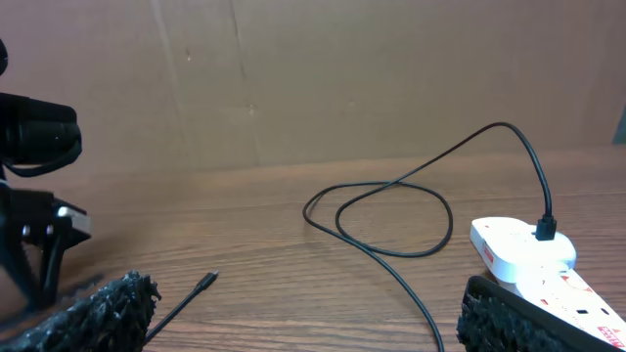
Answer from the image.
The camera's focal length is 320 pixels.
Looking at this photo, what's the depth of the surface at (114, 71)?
0.597 m
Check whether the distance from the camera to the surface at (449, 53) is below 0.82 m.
yes
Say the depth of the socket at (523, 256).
0.274 m
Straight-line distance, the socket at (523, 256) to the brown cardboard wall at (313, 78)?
0.425 m
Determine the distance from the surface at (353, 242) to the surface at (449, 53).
0.375 m
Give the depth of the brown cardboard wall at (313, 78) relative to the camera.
0.571 m
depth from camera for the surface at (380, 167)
0.583 m
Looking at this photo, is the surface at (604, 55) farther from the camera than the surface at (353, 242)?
yes
